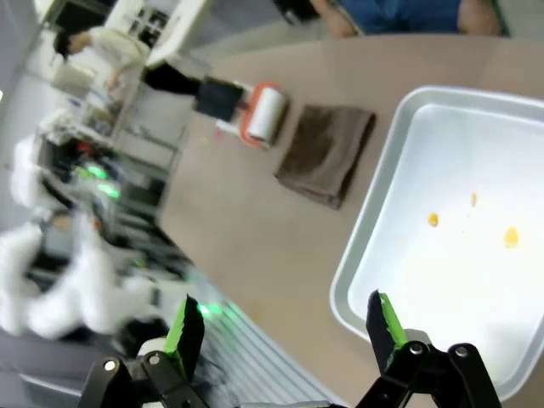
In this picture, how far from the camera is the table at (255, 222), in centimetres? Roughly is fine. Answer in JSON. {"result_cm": 63}
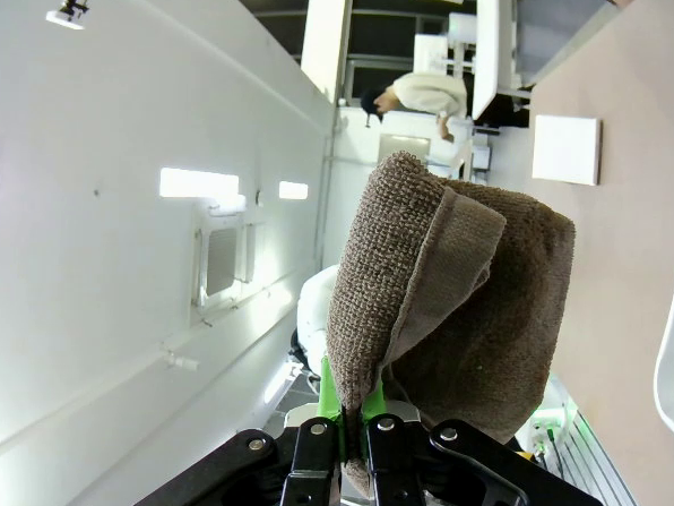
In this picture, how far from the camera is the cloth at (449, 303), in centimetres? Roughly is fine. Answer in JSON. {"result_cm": 11}
